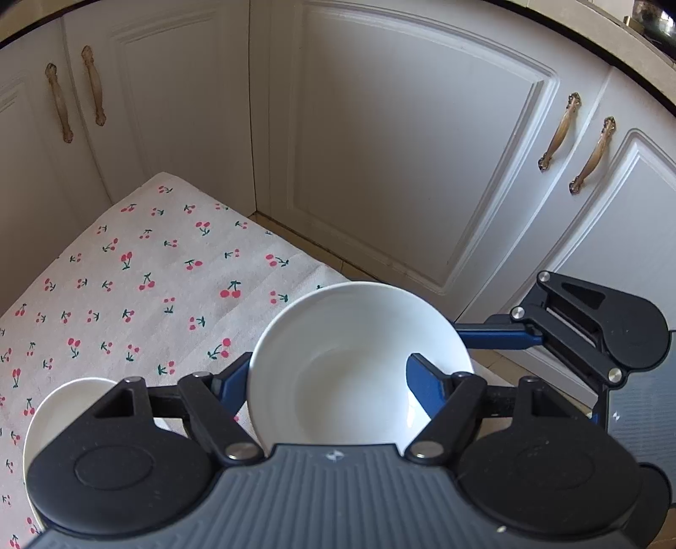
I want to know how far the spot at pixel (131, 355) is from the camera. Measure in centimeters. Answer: About 17.9 centimeters from the camera.
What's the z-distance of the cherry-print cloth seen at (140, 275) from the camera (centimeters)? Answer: That's 21.5 centimeters.
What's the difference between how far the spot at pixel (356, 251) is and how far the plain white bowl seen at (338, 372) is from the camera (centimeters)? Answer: The spot at pixel (356, 251) is 61.0 centimeters farther back.
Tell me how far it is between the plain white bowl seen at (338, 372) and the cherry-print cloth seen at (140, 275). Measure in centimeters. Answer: Straight line: 17.3 centimeters.
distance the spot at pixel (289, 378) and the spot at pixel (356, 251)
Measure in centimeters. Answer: About 64.3 centimeters, straight-line.
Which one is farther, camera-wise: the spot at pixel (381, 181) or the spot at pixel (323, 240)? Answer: That would be the spot at pixel (323, 240).
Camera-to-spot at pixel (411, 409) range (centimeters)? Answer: It's 15.5 centimeters away.
